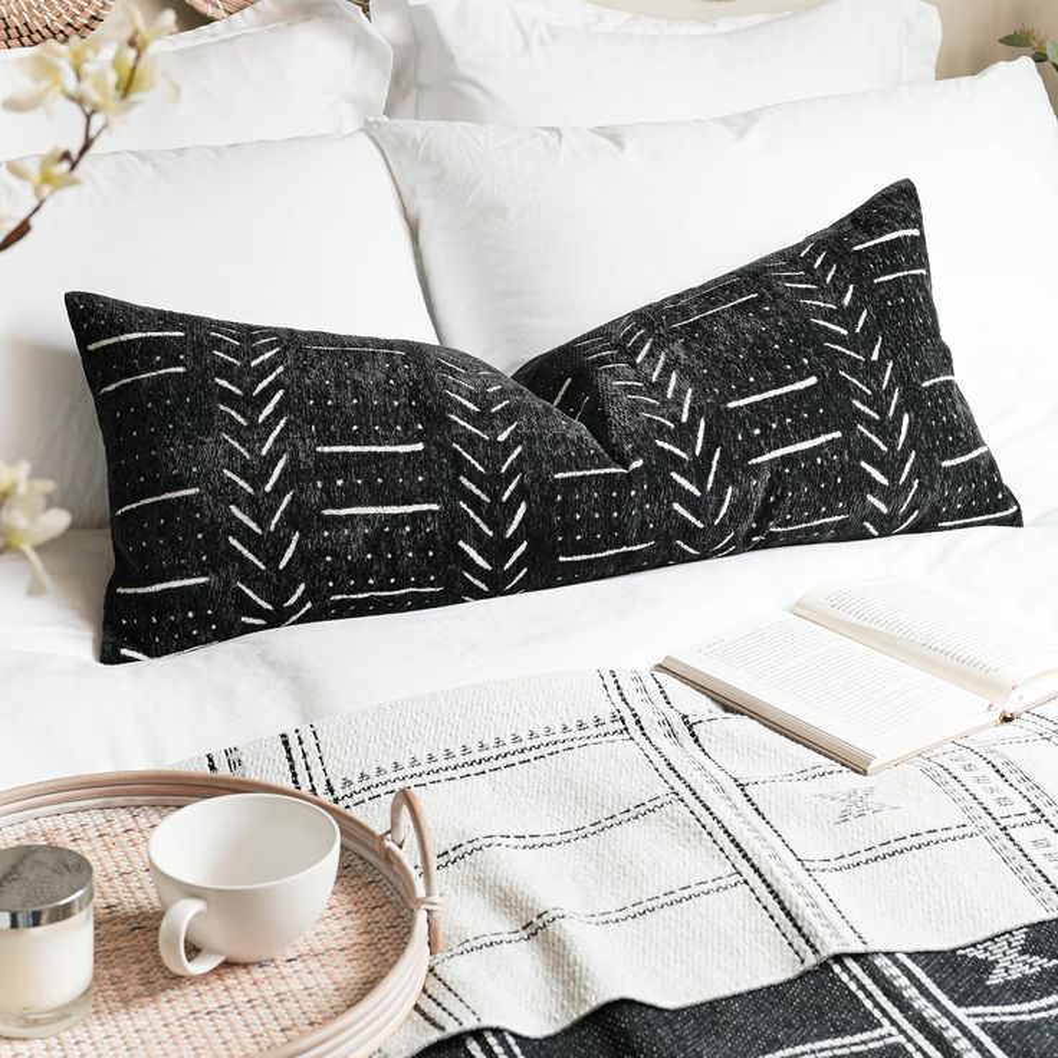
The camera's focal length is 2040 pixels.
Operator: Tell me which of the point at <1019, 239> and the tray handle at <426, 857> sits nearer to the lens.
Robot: The tray handle at <426, 857>
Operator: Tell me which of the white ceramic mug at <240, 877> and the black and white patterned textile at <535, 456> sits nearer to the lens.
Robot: The white ceramic mug
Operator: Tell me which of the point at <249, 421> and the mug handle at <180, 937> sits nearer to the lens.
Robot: The mug handle at <180, 937>
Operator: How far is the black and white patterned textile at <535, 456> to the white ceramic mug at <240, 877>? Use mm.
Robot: Approximately 692 mm
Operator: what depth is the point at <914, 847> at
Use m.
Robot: Approximately 1.338 m
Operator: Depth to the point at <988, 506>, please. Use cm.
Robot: Approximately 200.0 cm
